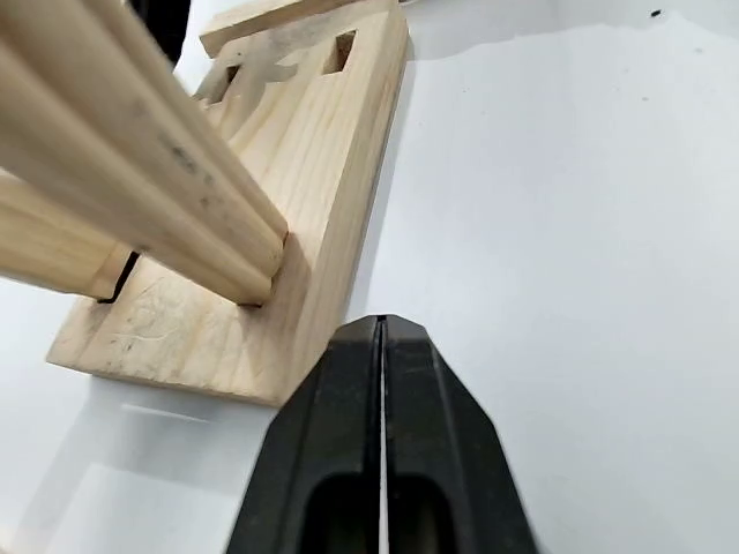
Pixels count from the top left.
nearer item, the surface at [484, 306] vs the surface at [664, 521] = The surface at [664, 521]
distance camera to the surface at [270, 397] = 11.8 cm
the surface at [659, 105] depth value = 14.4 cm
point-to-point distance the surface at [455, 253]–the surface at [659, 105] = 10.5 cm
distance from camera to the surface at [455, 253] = 14.4 cm
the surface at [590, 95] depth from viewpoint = 15.9 cm
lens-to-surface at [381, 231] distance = 16.3 cm
